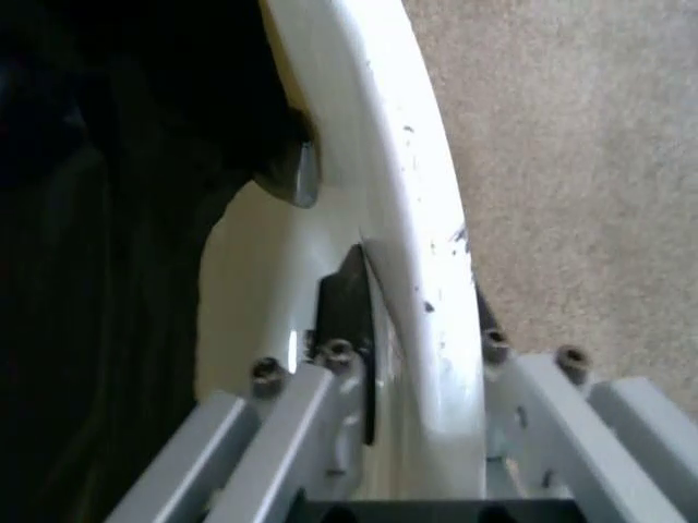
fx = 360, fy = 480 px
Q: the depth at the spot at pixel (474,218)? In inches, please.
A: Around 13.2 inches.
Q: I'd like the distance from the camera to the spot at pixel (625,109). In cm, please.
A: The camera is 33.3 centimetres from the spot at pixel (625,109).
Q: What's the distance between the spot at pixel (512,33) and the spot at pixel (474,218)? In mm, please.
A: It comes to 140 millimetres.
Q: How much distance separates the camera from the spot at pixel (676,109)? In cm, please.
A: Somewhere near 33.0 centimetres.
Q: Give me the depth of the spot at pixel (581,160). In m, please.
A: Its depth is about 0.333 metres.
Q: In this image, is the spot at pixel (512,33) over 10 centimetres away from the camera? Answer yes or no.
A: Yes.
